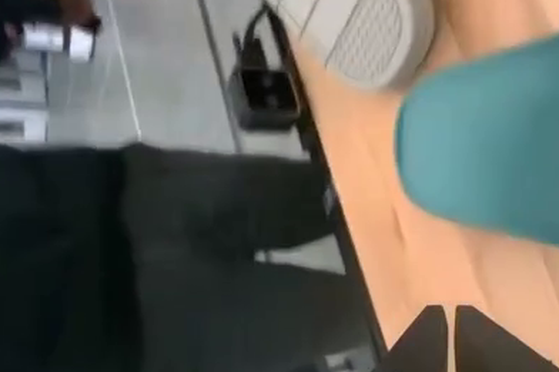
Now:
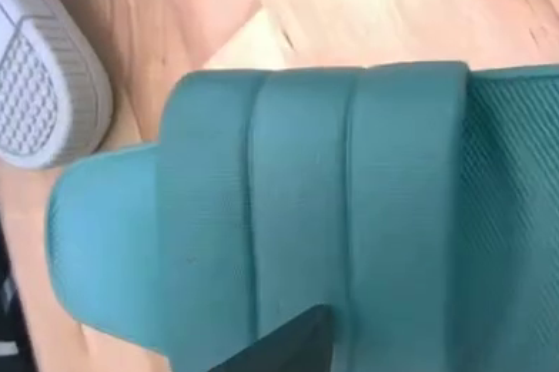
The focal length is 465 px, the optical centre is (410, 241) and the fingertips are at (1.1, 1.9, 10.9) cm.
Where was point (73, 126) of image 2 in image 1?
[410, 48]
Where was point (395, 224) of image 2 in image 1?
out of view
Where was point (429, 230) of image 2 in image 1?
out of view
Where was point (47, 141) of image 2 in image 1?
[388, 64]
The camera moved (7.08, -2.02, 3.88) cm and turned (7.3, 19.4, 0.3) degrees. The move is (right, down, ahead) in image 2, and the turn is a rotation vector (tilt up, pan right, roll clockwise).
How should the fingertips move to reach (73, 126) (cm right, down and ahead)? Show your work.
Match in image 1: (410, 48)
Lens distortion: small
Without the rotation = (410, 48) rotated by (-7.3, -19.4, -0.3) degrees = (249, 106)
Parallax in x = 249 − 73 = 176 px
Pixels from centre = 249 − 410 = -161 px
Depth = (focal length × move right − pixels from centre × move ahead) ÷ parallax = (465 × 7.08 − (-161) × 3.88) ÷ 176 = (3292.2 − (-624.68)) ÷ 176 = 3916.88 ÷ 176 = 22.3 cm
Right of the camera ≈ -16.4 cm
Down from the camera ≈ -5.6 cm
From the fingertips = (right, down, depth) − fingertips = (-16.4, -5.6, 22.3) − (1.1, 1.9, 10.9) = (-17.5, -7.5, 11.4) cm
If I closed now, would that point be between the fingertips? no
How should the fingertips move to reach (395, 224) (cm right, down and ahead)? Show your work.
Match in image 1: out of view, so can't triangulate
Estimated depth ≈ 10.0 cm
Right of the camera = (x − centre x) × depth ÷ focal length = (395 − 410) × 10.0 ÷ 465 = -0.3 cm
Down from the camera = (y − centre y) × depth ÷ focal length = (224 − 241) × 10.0 ÷ 465 = -0.4 cm
From the fingertips = (right, down, depth) − fingertips = (-0.3, -0.4, 10.0) − (1.1, 1.9, 10.9) = (-1.4, -2.3, -0.9) cm
If I closed now, would that point be between the fingertips? no
